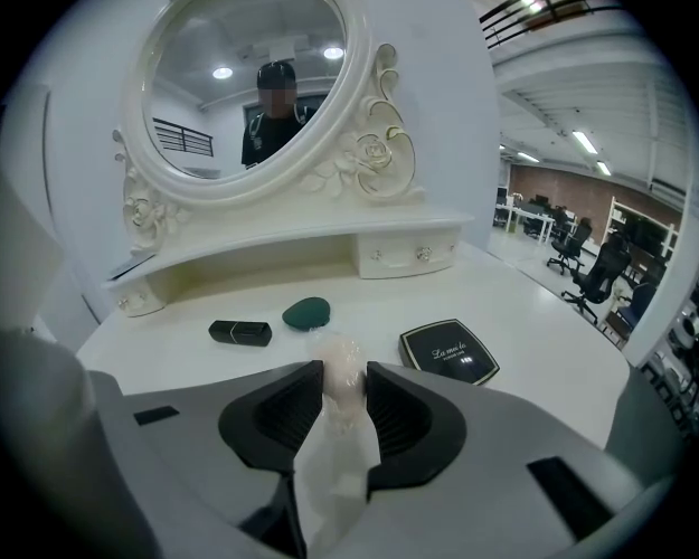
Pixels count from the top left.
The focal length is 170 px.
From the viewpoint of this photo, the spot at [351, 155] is 255mm away.
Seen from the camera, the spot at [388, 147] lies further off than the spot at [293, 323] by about 73mm.
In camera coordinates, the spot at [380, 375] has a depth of 87mm.
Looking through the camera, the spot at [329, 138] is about 232mm away.
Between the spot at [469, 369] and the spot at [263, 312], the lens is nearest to the spot at [469, 369].
